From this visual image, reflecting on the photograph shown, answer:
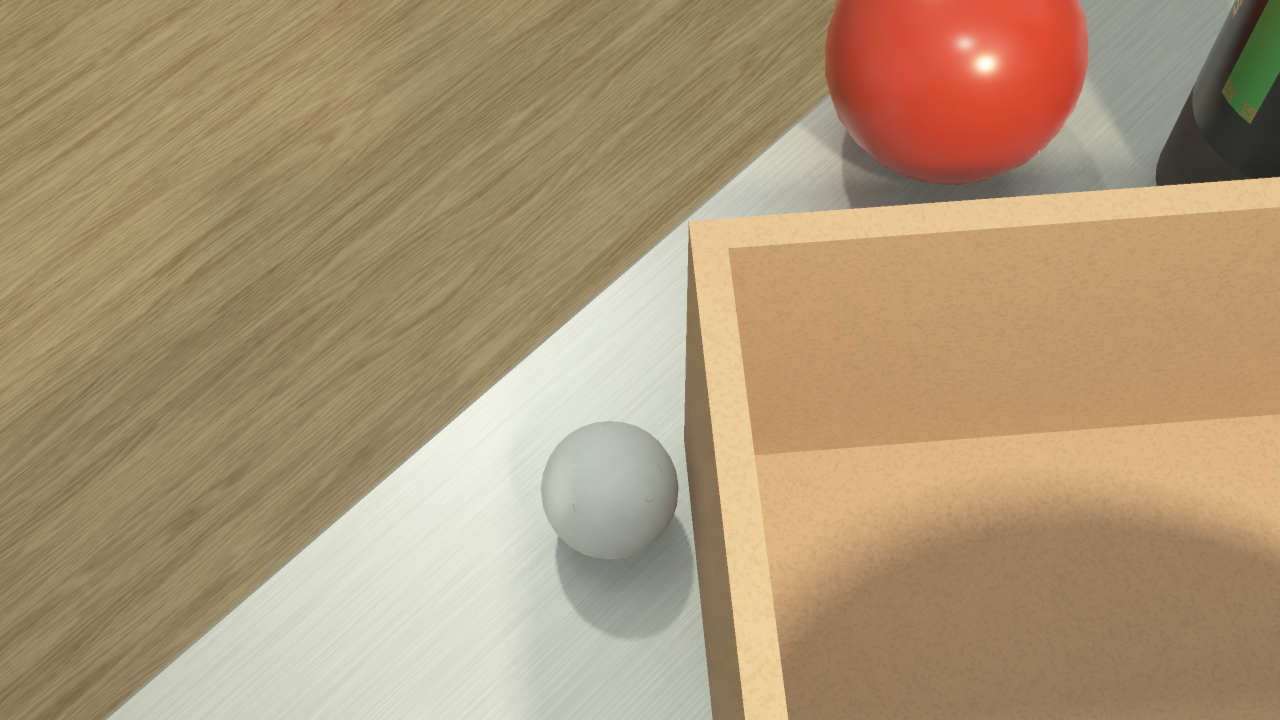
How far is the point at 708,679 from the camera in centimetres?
41.6

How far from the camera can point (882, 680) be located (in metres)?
0.412

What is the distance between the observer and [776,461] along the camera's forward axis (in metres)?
0.445

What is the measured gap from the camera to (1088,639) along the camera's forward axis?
0.416 meters

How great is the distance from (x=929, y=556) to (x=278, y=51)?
143.6 centimetres

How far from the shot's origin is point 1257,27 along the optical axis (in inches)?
16.26

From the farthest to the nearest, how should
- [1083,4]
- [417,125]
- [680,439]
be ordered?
[417,125]
[1083,4]
[680,439]

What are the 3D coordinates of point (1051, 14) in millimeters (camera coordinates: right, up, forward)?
(124, 104, 441)

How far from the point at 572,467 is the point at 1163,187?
0.561 ft

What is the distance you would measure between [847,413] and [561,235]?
3.833 feet

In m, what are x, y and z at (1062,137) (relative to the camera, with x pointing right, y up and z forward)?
(0.146, 0.077, 0.506)

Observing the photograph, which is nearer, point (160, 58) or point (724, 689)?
point (724, 689)

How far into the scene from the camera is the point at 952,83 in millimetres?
437

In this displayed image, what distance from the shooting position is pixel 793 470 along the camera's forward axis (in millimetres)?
443

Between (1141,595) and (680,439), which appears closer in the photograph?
(1141,595)

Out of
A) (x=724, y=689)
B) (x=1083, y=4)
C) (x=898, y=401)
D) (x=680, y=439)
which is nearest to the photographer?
(x=724, y=689)

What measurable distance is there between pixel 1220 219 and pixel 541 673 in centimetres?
21.9

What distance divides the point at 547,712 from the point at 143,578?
108.5 cm

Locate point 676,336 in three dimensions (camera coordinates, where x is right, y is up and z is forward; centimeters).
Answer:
(1.2, 0.8, 47.0)

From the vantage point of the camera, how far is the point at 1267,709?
1.332ft

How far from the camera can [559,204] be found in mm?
1595

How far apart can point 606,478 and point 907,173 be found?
15.0 cm

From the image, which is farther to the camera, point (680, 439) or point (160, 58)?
point (160, 58)
